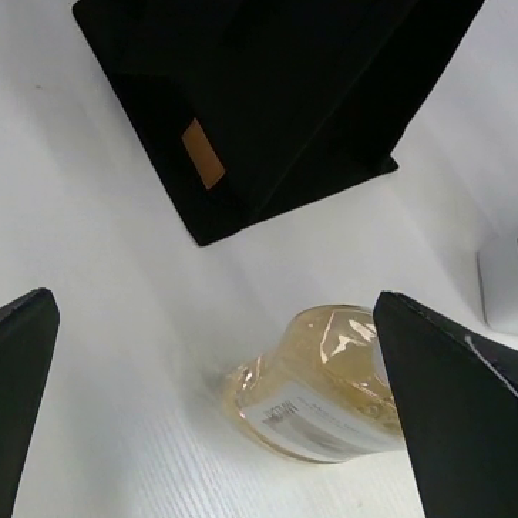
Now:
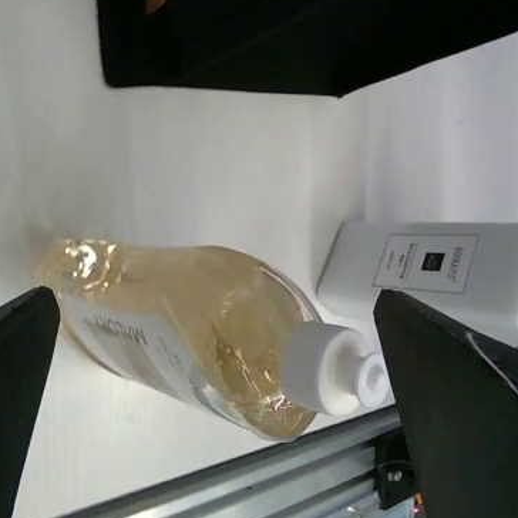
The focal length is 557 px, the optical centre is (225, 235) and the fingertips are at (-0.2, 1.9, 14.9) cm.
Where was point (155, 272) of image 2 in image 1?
[276, 352]
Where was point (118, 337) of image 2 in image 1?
[284, 419]
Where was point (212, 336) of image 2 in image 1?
[323, 374]
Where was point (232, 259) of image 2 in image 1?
[316, 313]
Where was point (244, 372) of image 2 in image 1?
[360, 387]
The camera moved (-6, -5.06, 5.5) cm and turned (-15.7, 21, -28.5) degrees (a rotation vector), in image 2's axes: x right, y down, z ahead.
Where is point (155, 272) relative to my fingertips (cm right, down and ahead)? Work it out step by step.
In image 1: (276, 352)
Lens distortion: small
Corrected for the turn = (276, 352) rotated by (15.7, -21, 28.5) degrees = (50, 163)
Disparity in y = 163 - 272 = -109 px
Pixels from centre = 163 - 235 = -72 px
Depth = (focal length * move down - pixels from centre * move ahead) / disparity = (557 * (-5.06) - (-72) * 5.5) / (-109) = (-2818.42 - (-396)) / (-109) = -2422.42 / (-109) = 22.2 cm
Right of the camera = (x - centre x) * depth / focal length = (155 - 225) * 22.2 / 557 = -2.8 cm
Down from the camera = (y - centre y) * depth / focal length = (272 - 235) * 22.2 / 557 = 1.5 cm
Offset = (right, down, depth) - fingertips = (-2.8, 1.5, 22.2) - (-0.2, 1.9, 14.9) = (-2.6, -0.4, 7.3) cm
Between the fingers? no
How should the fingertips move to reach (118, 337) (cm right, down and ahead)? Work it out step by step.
In image 1: (284, 419)
Lens distortion: small
Corrected for the turn = (284, 419) rotated by (15.7, -21, 28.5) degrees = (27, 225)
Disparity in y = 225 - 337 = -112 px
Pixels from centre = 225 - 235 = -10 px
Depth = (focal length * move down - pixels from centre * move ahead) / disparity = (557 * (-5.06) - (-10) * 5.5) / (-112) = (-2818.42 - (-55)) / (-112) = -2763.42 / (-112) = 24.7 cm
Right of the camera = (x - centre x) * depth / focal length = (118 - 225) * 24.7 / 557 = -4.7 cm
Down from the camera = (y - centre y) * depth / focal length = (337 - 235) * 24.7 / 557 = 4.5 cm
Offset = (right, down, depth) - fingertips = (-4.7, 4.5, 24.7) - (-0.2, 1.9, 14.9) = (-4.5, 2.6, 9.8) cm
Between the fingers? no
